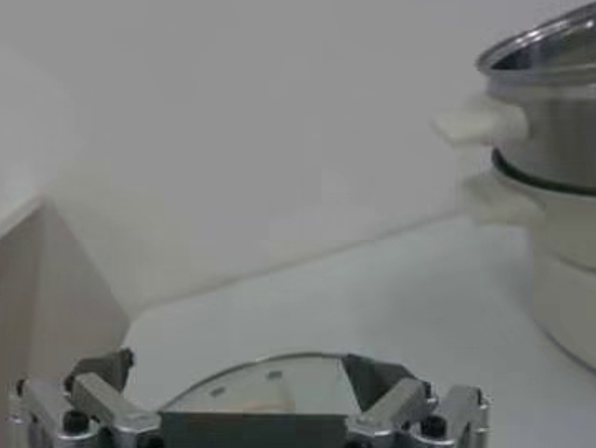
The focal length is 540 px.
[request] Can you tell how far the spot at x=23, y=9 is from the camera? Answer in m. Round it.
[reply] about 0.59m
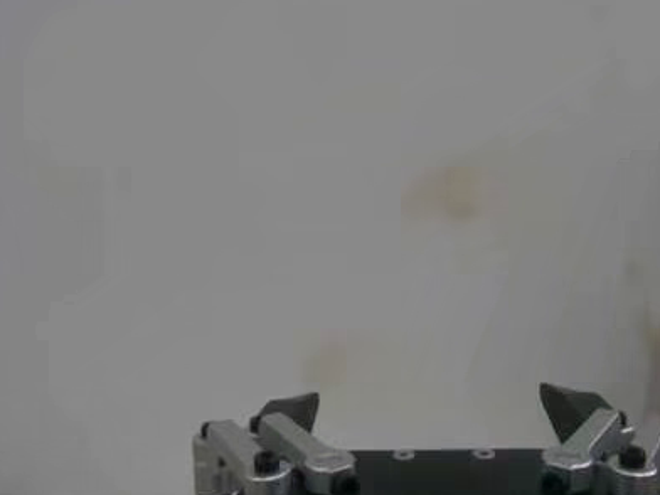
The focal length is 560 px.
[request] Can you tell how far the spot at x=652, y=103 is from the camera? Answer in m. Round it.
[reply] about 0.59m
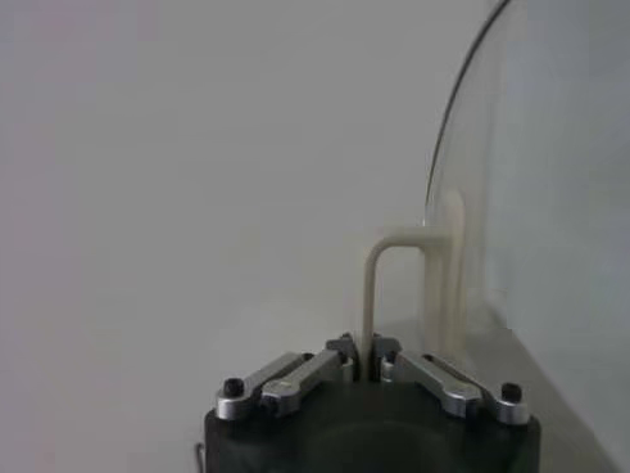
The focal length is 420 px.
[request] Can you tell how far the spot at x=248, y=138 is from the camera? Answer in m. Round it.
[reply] about 0.53m
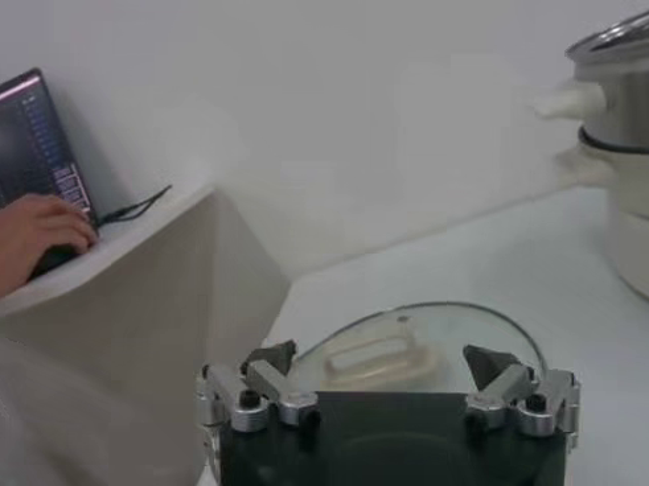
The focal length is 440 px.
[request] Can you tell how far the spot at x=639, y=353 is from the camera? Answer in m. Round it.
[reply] about 0.31m
